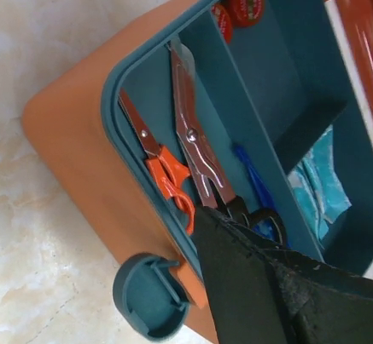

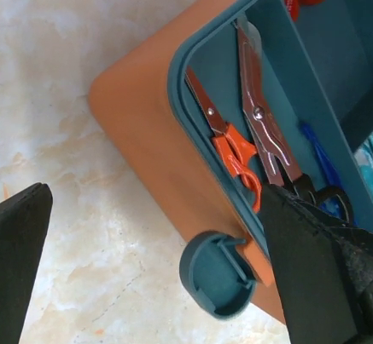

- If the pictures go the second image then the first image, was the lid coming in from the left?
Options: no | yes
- no
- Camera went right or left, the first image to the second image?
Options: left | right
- left
